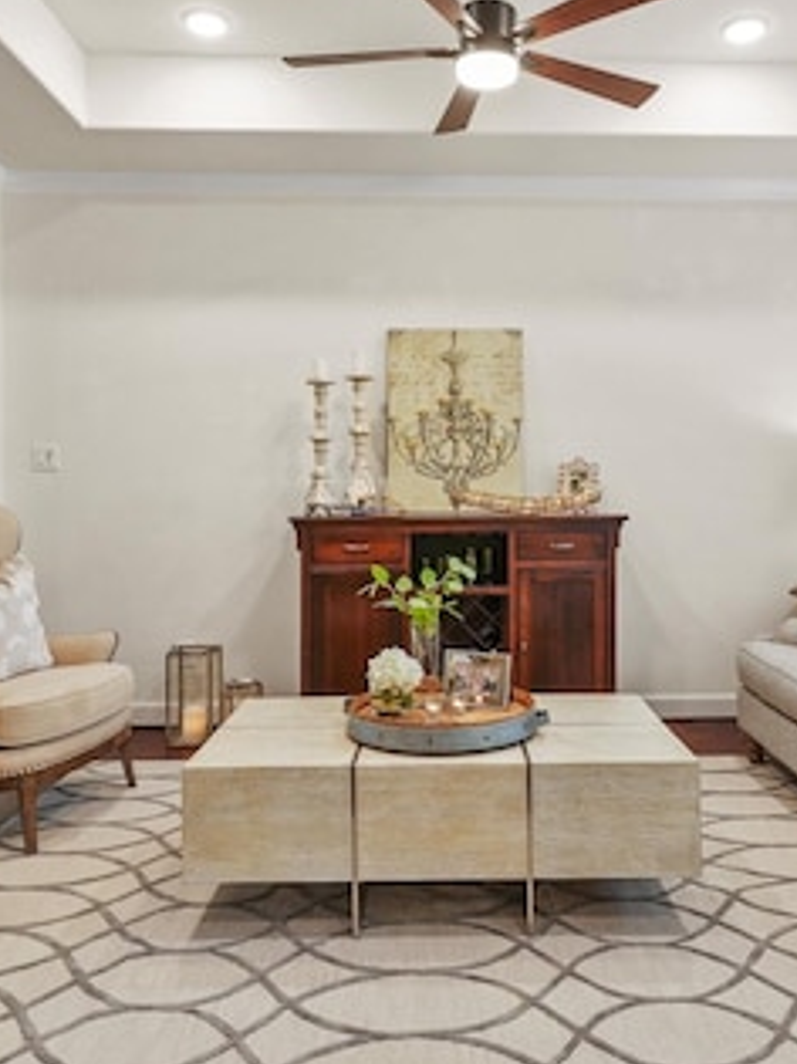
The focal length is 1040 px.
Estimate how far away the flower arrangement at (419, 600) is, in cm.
312.3
